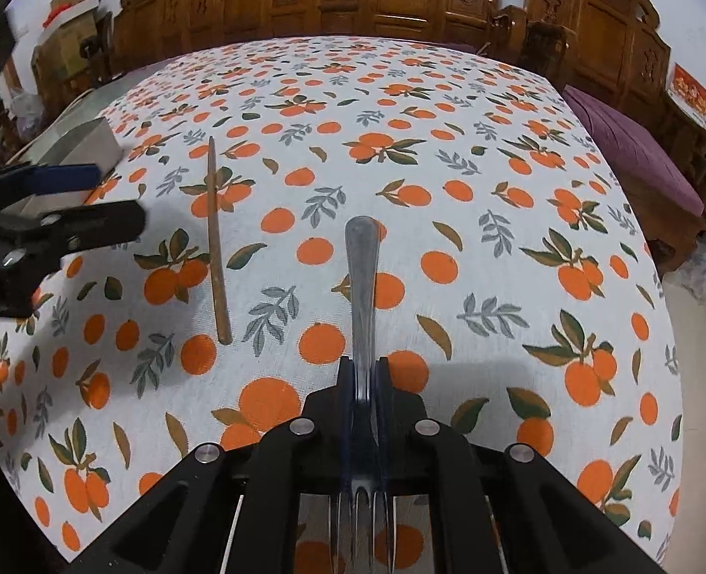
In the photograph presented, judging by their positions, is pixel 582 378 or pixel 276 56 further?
pixel 276 56

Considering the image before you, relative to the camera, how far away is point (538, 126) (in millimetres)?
265

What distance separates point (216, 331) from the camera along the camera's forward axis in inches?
5.50

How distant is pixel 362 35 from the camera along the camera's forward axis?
0.88 metres

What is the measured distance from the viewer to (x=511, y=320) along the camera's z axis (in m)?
0.14

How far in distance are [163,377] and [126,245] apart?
4.40 inches

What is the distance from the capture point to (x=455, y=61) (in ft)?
1.26

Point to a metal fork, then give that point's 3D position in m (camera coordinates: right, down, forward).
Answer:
(362, 276), at (0.005, -0.005, 0.153)

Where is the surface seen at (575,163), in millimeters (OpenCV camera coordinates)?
(222, -127, 229)

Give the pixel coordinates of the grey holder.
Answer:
[75,145]

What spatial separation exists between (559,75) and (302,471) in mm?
788

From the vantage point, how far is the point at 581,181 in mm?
212

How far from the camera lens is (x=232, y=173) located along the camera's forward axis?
0.21m

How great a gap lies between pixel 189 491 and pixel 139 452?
92 millimetres

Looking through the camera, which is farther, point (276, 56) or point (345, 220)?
point (276, 56)

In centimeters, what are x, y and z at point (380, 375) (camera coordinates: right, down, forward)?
(1.0, 3.2, 10.9)

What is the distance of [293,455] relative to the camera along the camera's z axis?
67 mm

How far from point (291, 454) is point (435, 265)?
0.12 meters

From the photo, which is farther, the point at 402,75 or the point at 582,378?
the point at 402,75
